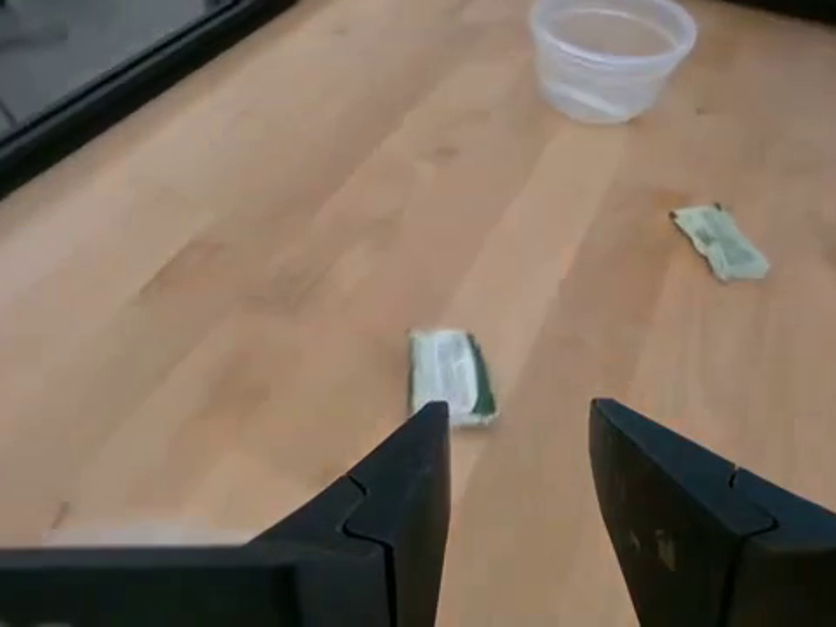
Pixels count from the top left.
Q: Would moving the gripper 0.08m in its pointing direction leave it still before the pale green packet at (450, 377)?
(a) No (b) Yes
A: (b)
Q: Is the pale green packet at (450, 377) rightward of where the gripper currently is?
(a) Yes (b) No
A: (b)
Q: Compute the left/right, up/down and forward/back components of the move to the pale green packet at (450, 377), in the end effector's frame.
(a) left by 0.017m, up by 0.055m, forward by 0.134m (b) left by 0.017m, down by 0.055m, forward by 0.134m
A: (b)
